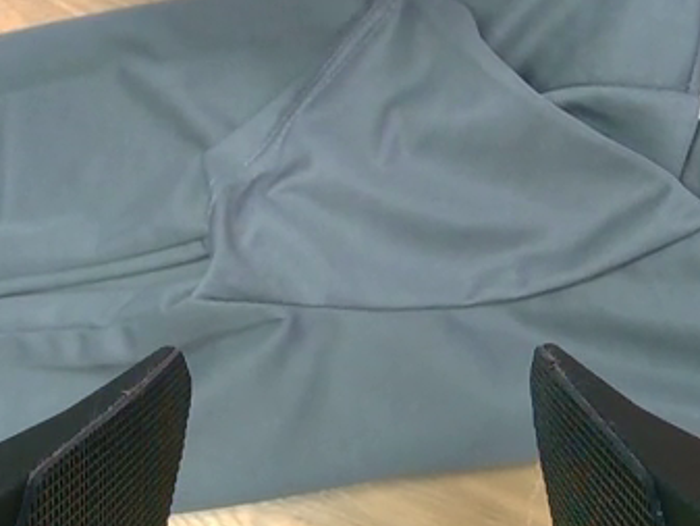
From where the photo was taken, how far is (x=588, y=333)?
282mm

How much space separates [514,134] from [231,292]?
122 millimetres

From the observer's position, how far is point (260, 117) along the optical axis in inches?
12.92

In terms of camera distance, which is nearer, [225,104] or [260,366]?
[260,366]

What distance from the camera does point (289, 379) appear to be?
1.033 ft

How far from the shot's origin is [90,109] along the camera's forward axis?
1.177 feet

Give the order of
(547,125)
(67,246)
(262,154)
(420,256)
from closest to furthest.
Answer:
(547,125)
(420,256)
(262,154)
(67,246)

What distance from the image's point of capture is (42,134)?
36.3 cm

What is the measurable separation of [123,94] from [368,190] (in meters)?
0.12

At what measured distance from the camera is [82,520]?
0.328 feet

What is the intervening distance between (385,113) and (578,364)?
19.3 centimetres

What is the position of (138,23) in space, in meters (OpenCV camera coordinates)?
(-0.092, -0.104, 0.359)

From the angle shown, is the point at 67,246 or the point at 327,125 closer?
the point at 327,125

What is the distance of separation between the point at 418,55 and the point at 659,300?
124 mm

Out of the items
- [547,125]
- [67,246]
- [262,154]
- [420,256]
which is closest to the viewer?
[547,125]

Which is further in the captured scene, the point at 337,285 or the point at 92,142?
the point at 92,142

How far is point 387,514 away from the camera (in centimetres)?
29.9

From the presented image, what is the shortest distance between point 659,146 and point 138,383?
0.20m

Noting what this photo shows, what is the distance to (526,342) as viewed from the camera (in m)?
0.29

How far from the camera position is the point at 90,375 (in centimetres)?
33.7

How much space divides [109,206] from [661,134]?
22.2 centimetres

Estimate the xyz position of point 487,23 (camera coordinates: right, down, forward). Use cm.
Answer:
(5.2, -9.1, 30.8)

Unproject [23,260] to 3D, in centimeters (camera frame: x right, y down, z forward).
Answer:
(-13.9, -0.1, 35.3)
